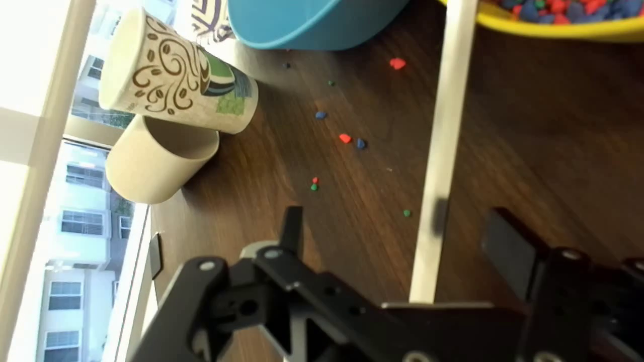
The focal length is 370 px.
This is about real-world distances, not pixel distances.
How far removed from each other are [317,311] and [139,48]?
0.25 metres

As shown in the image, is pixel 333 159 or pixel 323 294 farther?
pixel 333 159

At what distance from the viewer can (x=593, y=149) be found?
0.15 metres

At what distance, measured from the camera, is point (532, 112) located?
0.17 meters

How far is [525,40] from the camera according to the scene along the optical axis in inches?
7.19

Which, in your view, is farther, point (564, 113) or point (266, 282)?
point (564, 113)

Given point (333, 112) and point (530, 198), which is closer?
point (530, 198)

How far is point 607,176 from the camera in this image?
14.9cm

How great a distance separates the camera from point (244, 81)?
336 mm

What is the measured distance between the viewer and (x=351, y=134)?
25.2 centimetres

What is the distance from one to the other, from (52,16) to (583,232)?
33.80 inches

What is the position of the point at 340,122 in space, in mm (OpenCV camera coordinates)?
(11, -43, 263)

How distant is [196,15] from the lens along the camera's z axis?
0.41 m

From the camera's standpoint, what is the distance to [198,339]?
8.5cm

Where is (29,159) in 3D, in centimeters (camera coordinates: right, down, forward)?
(-51.7, -4.0, 64.8)

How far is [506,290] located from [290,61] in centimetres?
24.7

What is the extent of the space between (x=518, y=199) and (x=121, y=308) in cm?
92.0

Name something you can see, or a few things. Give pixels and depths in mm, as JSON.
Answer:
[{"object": "patterned cup", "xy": [176, 71], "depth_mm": 284}]
